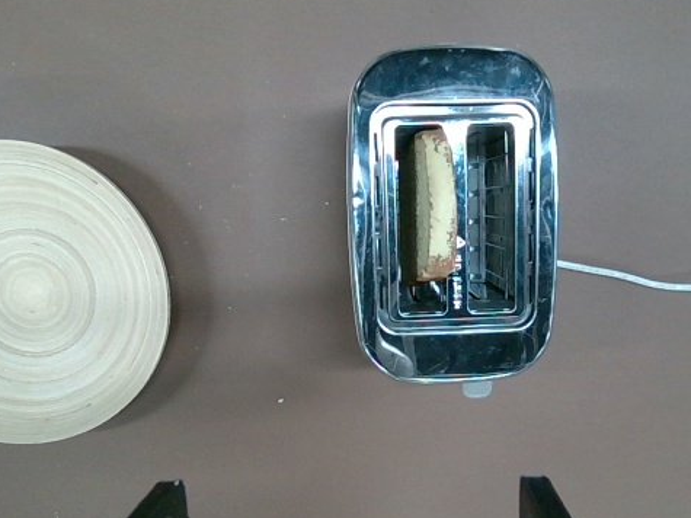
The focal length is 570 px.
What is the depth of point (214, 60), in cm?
55.9
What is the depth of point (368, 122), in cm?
39.7
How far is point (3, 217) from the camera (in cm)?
55.6
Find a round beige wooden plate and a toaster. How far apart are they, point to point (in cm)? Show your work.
Round beige wooden plate: pixel (47, 284), depth ≈ 57.0 cm
Toaster: pixel (464, 106), depth ≈ 39.8 cm
Offset across the image ≈ 42.2 cm
Depth offset = 57.0 - 39.8 = 17.2 cm
Total distance = √(offset across the image² + depth offset²) = √(42.2² + 17.2²) = 45.6 cm
